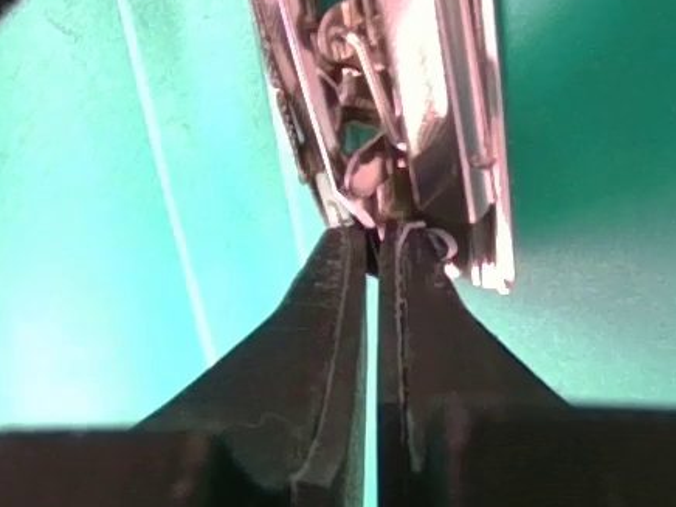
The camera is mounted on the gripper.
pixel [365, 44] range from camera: 5.1 inches
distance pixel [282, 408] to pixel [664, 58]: 2.6 inches
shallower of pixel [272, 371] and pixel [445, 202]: pixel [272, 371]
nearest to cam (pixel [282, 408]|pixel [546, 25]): pixel [282, 408]
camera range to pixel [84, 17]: 6.0 inches
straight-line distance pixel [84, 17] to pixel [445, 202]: 2.5 inches
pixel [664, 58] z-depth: 4.6 inches
